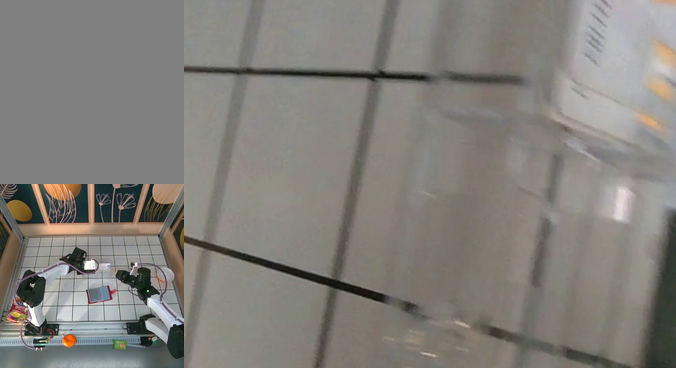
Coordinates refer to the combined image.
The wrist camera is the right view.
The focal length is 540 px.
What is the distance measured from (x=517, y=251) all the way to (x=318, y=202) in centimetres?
11.1

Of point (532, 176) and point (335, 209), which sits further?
point (335, 209)

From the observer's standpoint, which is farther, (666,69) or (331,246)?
(331,246)

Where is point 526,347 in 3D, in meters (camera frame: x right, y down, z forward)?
(0.036, 0.061, 0.195)

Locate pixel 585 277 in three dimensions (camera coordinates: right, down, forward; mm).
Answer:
(56, 33, 187)

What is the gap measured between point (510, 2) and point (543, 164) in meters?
0.071

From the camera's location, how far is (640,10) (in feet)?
0.364

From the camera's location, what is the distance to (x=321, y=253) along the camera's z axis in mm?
265

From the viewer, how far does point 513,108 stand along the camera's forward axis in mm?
217

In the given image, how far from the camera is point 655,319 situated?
10.5 centimetres

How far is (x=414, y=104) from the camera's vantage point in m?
0.247

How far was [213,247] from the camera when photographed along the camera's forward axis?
1.031 ft

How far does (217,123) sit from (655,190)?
9.85 inches

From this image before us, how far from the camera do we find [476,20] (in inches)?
9.30

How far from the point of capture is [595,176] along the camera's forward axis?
0.630 feet

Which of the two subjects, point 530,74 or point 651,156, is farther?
point 530,74

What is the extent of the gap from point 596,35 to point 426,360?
15.7 cm
